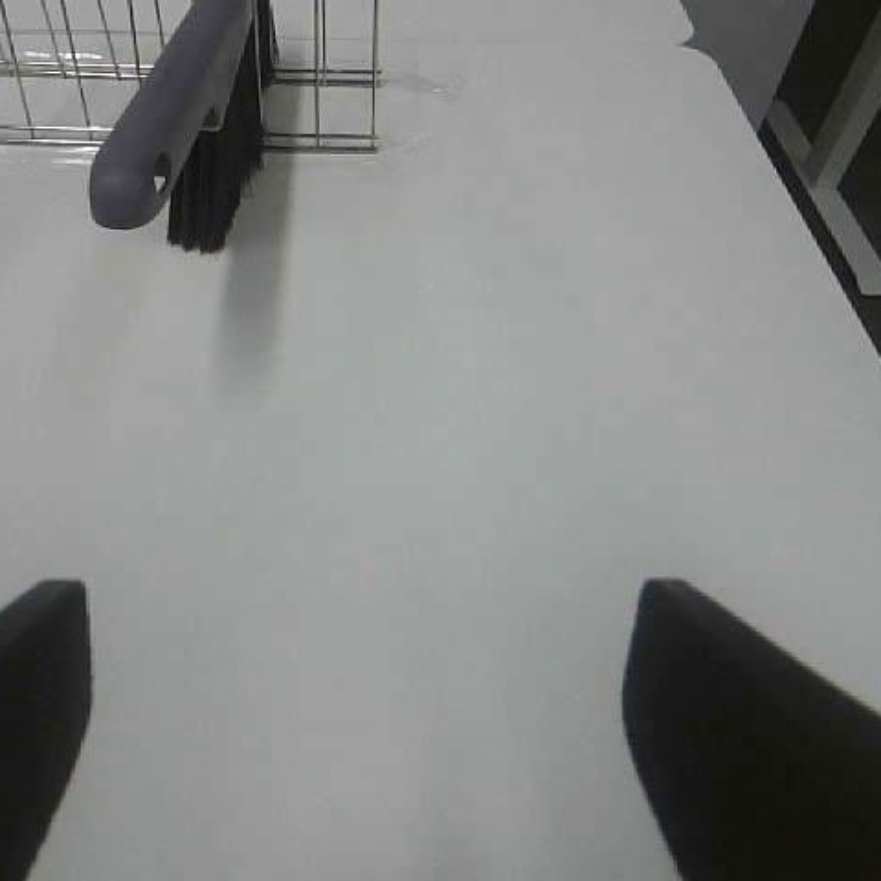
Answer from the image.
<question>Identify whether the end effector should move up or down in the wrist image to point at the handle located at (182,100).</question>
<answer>For the jaws to point directly at the handle located at (182,100), the camera frame direction is up.</answer>
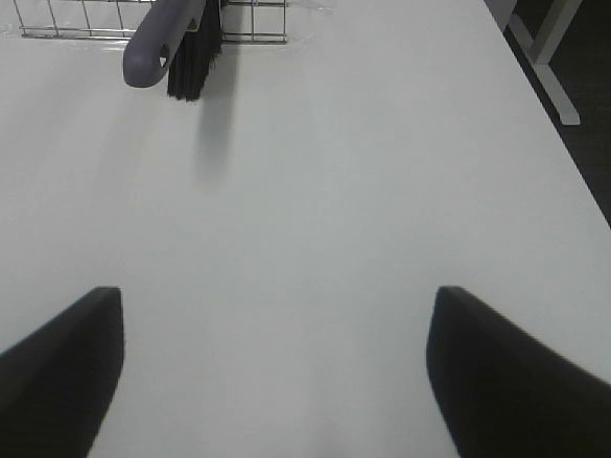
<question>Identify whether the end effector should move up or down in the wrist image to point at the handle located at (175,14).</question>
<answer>For the jaws to point directly at the handle located at (175,14), the camera frame direction is up.</answer>
